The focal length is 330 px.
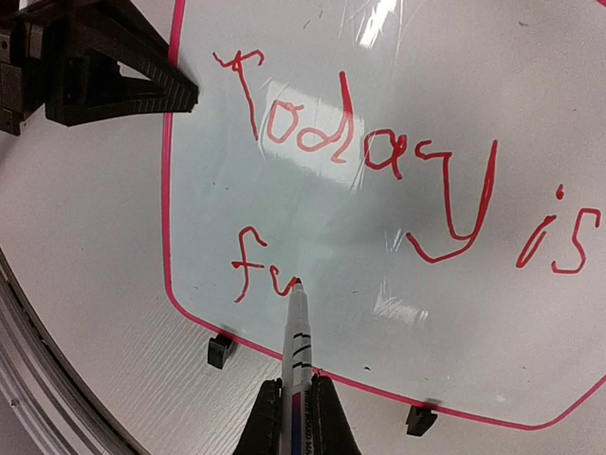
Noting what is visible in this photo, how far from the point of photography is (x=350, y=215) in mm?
167

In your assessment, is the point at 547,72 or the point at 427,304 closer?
the point at 547,72

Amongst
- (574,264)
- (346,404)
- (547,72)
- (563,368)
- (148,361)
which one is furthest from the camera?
(148,361)

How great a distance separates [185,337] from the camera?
10.51 inches

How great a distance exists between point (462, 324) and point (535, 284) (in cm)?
5.0

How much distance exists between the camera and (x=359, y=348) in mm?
205

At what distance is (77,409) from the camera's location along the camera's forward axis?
0.804 ft

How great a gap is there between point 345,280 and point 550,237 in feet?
0.387

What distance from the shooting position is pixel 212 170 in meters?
0.179

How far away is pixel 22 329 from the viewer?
27.2cm

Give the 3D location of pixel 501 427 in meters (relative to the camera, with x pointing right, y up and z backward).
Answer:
(0.169, -0.169, -0.206)

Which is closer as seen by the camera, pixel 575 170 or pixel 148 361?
pixel 575 170

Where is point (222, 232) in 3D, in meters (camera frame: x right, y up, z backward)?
(-0.049, -0.003, -0.196)

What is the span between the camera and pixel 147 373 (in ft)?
0.851

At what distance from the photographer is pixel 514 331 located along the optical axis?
166mm

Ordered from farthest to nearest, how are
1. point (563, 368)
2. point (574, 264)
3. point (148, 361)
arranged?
point (148, 361) → point (563, 368) → point (574, 264)

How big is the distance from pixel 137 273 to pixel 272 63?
238mm

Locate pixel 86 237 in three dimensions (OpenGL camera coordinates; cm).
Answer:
(-23.5, -1.1, -30.2)

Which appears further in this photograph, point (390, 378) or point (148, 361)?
point (148, 361)

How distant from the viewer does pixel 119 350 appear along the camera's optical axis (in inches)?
10.50

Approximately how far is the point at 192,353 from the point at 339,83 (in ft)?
0.799

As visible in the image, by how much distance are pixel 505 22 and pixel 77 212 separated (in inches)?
16.14

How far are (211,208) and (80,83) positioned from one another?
10.8 centimetres
